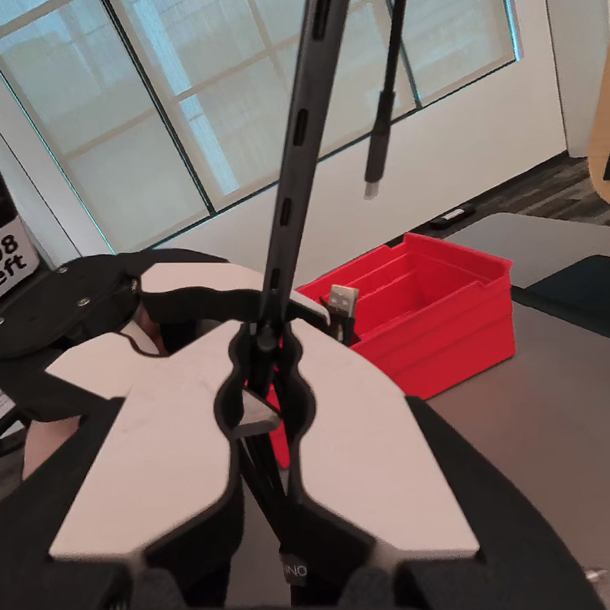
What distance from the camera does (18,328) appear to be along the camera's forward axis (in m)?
0.17

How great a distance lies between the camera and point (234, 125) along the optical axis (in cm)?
279.5

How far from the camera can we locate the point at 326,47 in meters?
0.09

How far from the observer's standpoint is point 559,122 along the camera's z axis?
3.25 meters

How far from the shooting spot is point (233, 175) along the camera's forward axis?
2.86 meters

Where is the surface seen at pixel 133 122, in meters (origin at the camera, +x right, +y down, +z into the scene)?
(-1.074, -1.107, 2.641)

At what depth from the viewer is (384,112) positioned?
623mm

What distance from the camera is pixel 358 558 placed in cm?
6.3

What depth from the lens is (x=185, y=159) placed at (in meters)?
2.76

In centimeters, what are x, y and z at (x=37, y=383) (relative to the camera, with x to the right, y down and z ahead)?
(-10.1, 3.0, 14.8)

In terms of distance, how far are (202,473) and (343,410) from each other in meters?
0.03

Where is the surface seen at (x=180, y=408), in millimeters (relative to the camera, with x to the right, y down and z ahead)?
(-27, 23, 88)

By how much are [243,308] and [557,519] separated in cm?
26.4

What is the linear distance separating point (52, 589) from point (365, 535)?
1.82 inches

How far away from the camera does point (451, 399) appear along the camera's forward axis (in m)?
0.42
